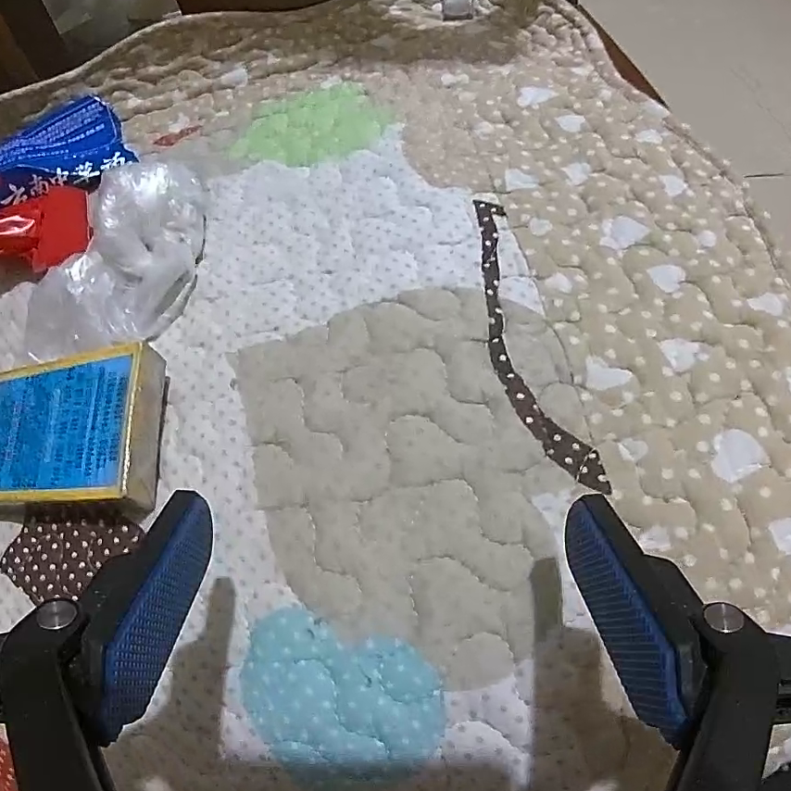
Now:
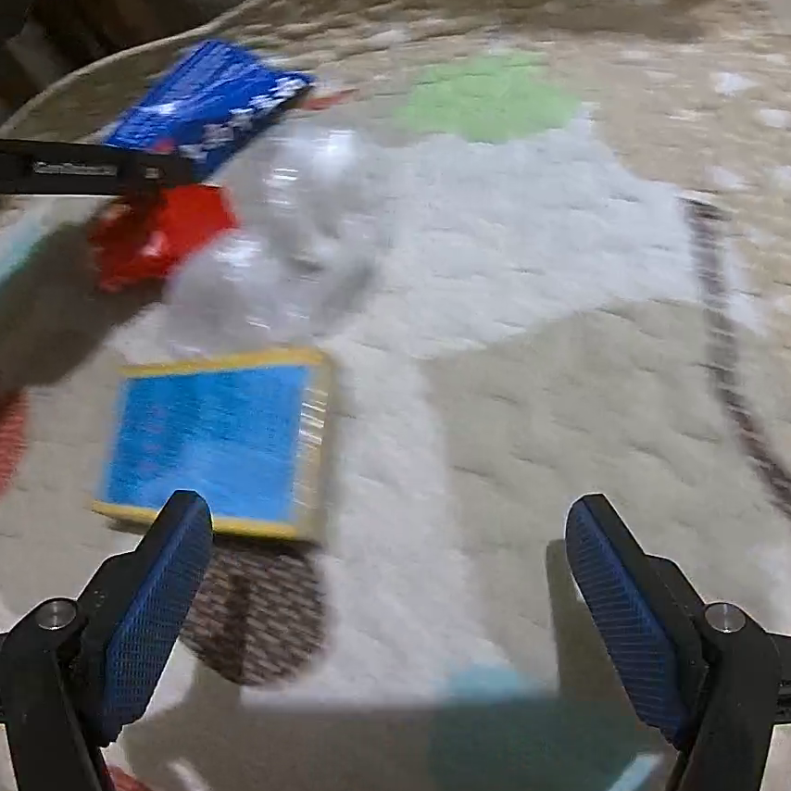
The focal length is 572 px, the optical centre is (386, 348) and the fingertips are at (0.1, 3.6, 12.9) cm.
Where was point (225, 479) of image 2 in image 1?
[68, 461]
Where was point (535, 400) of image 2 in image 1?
[325, 380]
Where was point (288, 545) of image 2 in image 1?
[119, 514]
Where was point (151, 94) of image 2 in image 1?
[19, 138]
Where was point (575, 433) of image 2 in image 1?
[360, 404]
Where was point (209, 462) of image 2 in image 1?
[56, 447]
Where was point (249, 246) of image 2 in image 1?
[88, 263]
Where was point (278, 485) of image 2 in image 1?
[110, 464]
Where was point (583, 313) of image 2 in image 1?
[370, 304]
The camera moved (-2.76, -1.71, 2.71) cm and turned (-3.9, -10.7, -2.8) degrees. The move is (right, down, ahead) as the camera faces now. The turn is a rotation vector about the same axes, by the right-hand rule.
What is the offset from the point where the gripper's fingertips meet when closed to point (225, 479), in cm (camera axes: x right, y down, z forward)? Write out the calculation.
In image 1: (68, 461)
Lens distortion: too large to triangulate
Depth by eye ≈ 15.5 cm
Right of the camera ≈ -4.6 cm
Down from the camera ≈ 3.7 cm
From the fingertips = (right, down, depth) - fingertips = (-4.6, 3.7, 15.5) - (0.1, 3.6, 12.9) = (-4.7, 0.1, 2.6) cm
Between the fingers? no
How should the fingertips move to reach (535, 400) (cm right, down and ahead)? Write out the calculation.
In image 1: (325, 380)
Lens distortion: small
Corrected for the turn = (325, 380) rotated by (3.9, 10.7, 2.8) degrees = (432, 341)
Disparity in x = 432 - 535 = -103 px
Pixels from centre = 432 - 386 = 46 px
Depth = (focal length * move right - pixels from centre * move ahead) / disparity = (572 * (-2.76) - 46 * 2.71) / (-103) = (-1578.72 - 124.66) / (-103) = -1703.38 / (-103) = 16.5 cm
Right of the camera = (x - centre x) * depth / focal length = (535 - 386) * 16.5 / 572 = 4.3 cm
Down from the camera = (y - centre y) * depth / focal length = (400 - 348) * 16.5 / 572 = 1.5 cm
From the fingertips = (right, down, depth) - fingertips = (4.3, 1.5, 16.5) - (0.1, 3.6, 12.9) = (4.2, -2.1, 3.6) cm
Between the fingers? no
